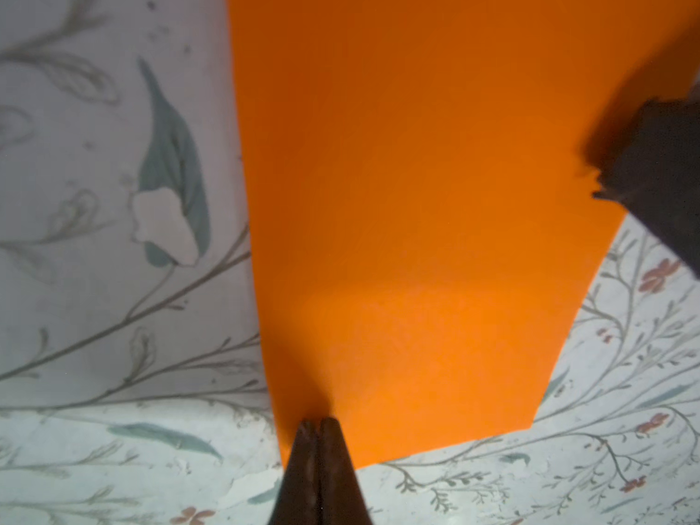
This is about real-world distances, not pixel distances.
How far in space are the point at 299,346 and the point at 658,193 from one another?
0.08 m

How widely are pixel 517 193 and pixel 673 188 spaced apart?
25 millimetres

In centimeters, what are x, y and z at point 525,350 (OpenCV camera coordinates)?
(5.7, 2.7, 10.9)

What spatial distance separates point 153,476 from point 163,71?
111 millimetres

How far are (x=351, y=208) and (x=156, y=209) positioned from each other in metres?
0.04

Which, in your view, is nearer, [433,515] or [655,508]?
[433,515]

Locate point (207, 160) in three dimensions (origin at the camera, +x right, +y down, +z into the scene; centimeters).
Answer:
(-2.7, -1.8, 5.6)

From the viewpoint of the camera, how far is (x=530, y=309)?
0.10 meters

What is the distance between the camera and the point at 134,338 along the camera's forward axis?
6.9cm

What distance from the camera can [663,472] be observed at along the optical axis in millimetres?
209

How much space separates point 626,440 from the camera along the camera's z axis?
0.17 metres

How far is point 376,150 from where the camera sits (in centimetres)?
6.3

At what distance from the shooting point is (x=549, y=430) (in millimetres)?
146

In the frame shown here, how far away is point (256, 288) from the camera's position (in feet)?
0.23

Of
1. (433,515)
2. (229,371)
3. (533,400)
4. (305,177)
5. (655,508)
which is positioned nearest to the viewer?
(305,177)

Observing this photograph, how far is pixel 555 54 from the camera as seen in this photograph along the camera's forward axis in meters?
0.06

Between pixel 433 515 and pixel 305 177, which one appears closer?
pixel 305 177

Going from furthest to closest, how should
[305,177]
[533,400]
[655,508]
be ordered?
[655,508], [533,400], [305,177]

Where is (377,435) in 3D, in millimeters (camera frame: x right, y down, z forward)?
(9, 56, 111)

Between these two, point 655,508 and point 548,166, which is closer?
point 548,166

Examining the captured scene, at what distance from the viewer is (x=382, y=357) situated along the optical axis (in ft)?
0.30

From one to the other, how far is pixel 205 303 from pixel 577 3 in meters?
0.09

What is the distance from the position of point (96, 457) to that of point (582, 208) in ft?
0.49
